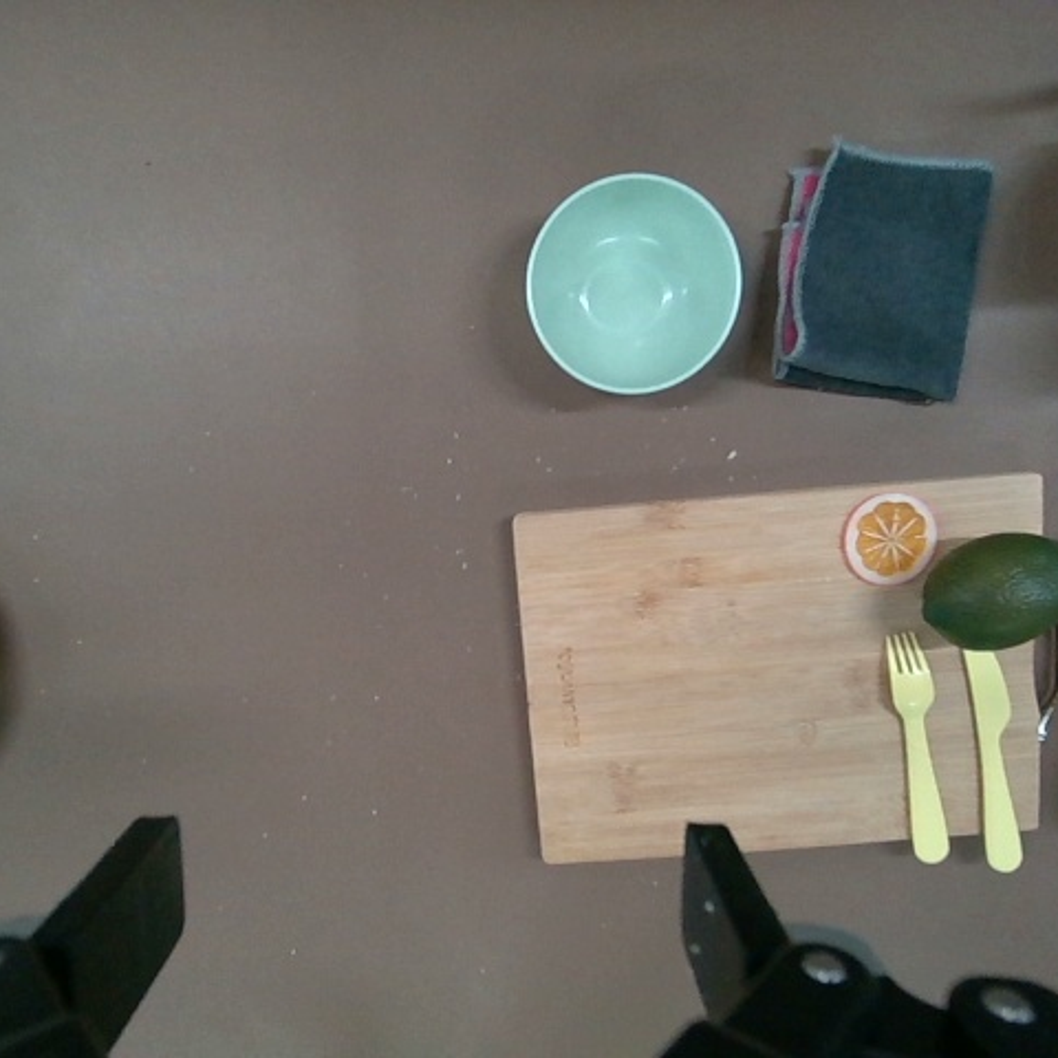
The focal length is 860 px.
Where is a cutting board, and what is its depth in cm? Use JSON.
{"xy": [704, 633], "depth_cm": 54.4}
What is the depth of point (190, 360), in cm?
54.6
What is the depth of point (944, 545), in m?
0.527
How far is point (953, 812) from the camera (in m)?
0.556
